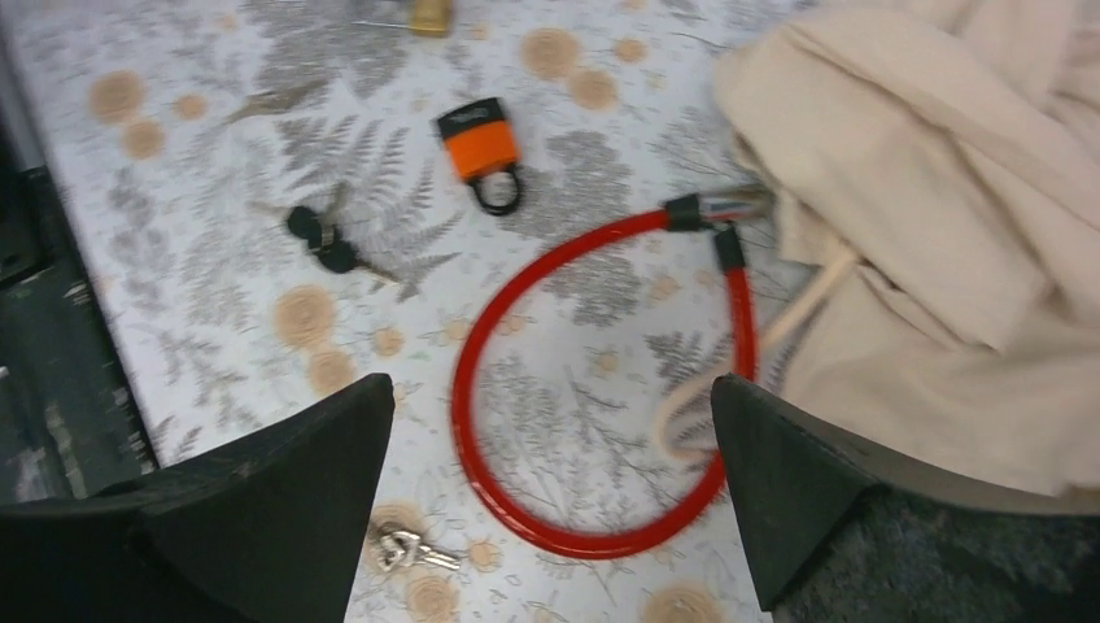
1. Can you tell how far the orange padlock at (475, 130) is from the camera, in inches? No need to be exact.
Maybe 14 inches.
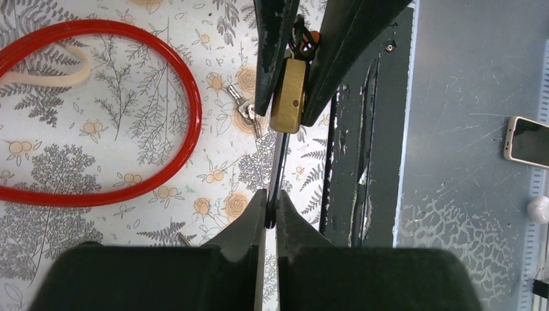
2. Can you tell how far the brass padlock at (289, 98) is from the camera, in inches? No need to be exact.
Maybe 4 inches.
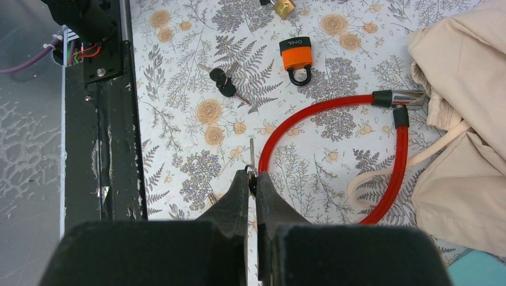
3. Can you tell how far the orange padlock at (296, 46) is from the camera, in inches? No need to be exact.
Maybe 15 inches.
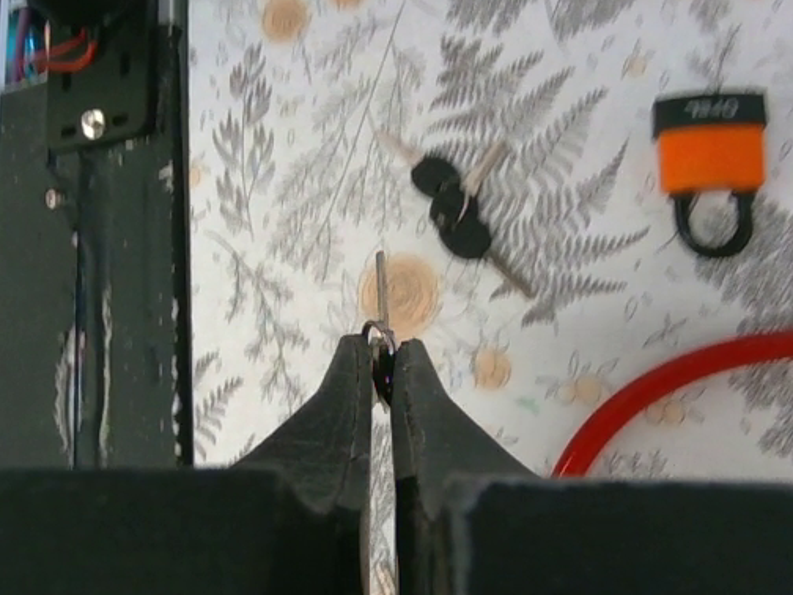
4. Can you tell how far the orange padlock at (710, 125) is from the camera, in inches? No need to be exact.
Maybe 11 inches.
